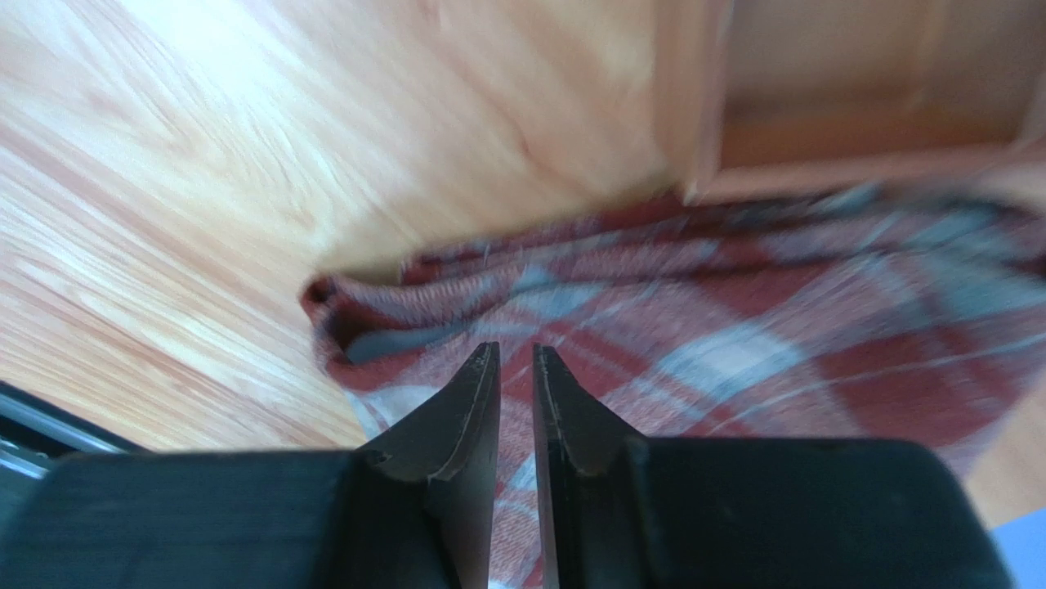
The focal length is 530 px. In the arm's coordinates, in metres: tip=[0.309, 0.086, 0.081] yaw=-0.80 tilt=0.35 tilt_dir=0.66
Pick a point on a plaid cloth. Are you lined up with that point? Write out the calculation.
Plaid cloth: at (833, 316)
Going straight down, the gripper lands at: (512, 307)
Offset right in the image ≈ 0.108 m
Offset up in the image ≈ -0.008 m
Image right, in the arm's axes = (cos(yaw), sin(yaw)) = (cos(-0.80), sin(-0.80)) = (0.697, -0.717)
Image up, in the arm's axes = (-sin(yaw), cos(yaw)) = (0.717, 0.697)
Move = offset right × image right + offset up × image up = 0.108 × (0.697, -0.717) + (-0.008) × (0.717, 0.697) = (0.070, -0.083) m
Goal = tip + move = (0.309, 0.086) + (0.070, -0.083) = (0.379, 0.003) m
Length of the move = √(0.070² + (-0.083)²) = 0.109 m
Lined up (within 0.02 m)? 0.109 ≥ 0.02, so no
